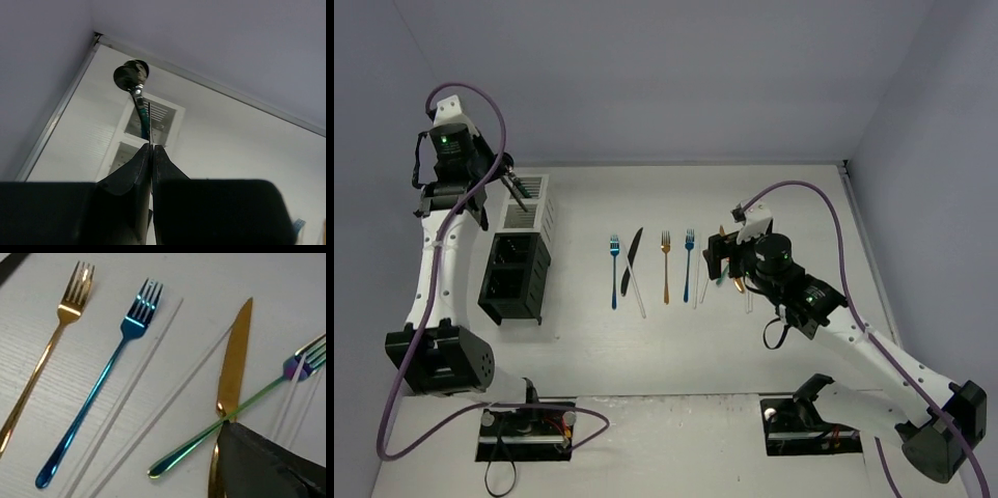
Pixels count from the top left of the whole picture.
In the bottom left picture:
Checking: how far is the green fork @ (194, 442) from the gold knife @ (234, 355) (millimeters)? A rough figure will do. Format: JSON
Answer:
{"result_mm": 89}
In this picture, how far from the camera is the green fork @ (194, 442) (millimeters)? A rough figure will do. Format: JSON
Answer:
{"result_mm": 372}
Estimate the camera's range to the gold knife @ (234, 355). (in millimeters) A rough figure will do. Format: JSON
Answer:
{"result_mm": 403}
